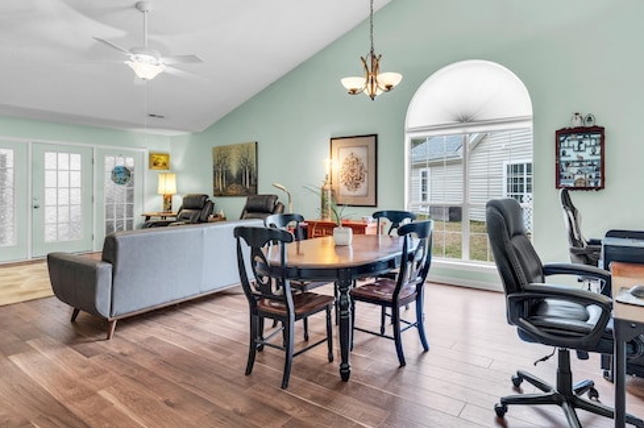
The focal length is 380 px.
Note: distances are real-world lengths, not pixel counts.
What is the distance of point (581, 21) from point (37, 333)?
591 centimetres

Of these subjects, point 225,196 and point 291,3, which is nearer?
point 291,3

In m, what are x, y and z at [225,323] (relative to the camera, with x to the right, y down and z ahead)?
(-0.86, 0.99, 3.59)

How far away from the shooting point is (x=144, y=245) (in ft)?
11.2

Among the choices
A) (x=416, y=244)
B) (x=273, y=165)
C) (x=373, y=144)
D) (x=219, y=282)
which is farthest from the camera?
(x=273, y=165)

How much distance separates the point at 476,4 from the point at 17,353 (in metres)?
5.55

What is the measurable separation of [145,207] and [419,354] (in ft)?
23.3

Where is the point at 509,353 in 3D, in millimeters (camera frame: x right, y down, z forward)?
(1380, 1020, 2772)

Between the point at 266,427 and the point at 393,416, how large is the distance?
0.67 m

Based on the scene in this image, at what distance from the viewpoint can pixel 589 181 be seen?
146 inches

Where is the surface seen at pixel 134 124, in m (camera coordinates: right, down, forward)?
(-3.40, -1.66, 7.11)

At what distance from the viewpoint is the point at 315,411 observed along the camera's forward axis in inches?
85.6

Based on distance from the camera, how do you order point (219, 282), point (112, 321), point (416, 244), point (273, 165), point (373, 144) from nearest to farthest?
point (416, 244) → point (112, 321) → point (219, 282) → point (373, 144) → point (273, 165)

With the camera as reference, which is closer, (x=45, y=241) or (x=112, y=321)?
(x=112, y=321)

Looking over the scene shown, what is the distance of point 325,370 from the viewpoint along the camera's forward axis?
265 centimetres

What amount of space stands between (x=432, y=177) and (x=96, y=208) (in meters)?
6.30

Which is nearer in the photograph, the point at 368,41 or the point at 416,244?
the point at 416,244

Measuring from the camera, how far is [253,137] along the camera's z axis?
22.7 feet

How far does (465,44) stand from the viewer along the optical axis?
4408 millimetres

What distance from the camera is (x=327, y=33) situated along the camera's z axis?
5.46 m

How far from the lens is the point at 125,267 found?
11.0 feet

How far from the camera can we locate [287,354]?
2413mm

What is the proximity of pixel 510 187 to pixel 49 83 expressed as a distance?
6123mm
